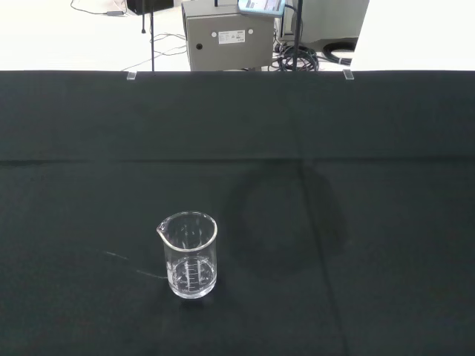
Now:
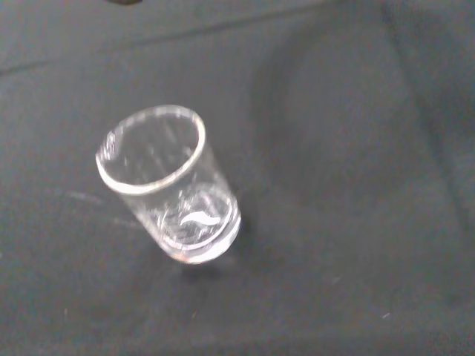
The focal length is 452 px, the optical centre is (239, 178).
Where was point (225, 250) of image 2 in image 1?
[207, 292]
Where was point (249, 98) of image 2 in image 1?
[220, 208]
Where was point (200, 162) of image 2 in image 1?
[211, 243]
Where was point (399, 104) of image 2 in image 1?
[304, 225]
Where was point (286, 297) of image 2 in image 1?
[241, 318]
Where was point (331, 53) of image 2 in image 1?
[268, 189]
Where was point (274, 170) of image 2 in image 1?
[235, 252]
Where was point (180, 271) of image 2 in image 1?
[180, 302]
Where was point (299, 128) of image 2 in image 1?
[249, 230]
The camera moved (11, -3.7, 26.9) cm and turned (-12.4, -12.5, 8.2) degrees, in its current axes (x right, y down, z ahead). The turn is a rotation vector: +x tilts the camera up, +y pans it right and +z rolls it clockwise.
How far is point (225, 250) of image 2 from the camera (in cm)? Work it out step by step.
In image 1: (207, 292)
Lens distortion: small
Without the rotation = (207, 292) rotated by (12.4, 12.5, -8.2) degrees = (315, 189)
Shift in x = 315 − 225 = 90 px
Pixels from centre = 315 − 239 = 76 px
Depth = (focal length × move right − pixels from centre × move ahead) / shift = (452 × 11 − 76 × 26.9) / 90 = (4972 − 2044.4) / 90 = 2927.6 / 90 = 32.5 cm
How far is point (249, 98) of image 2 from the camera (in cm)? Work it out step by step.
In image 1: (220, 208)
Lens distortion: small
Without the rotation = (220, 208) rotated by (12.4, 12.5, -8.2) degrees = (317, 105)
Shift in x = 317 − 249 = 68 px
Pixels from centre = 317 − 239 = 78 px
Depth = (focal length × move right − pixels from centre × move ahead) / shift = (452 × 11 − 78 × 26.9) / 68 = (4972 − 2098.2) / 68 = 2873.8 / 68 = 42.3 cm
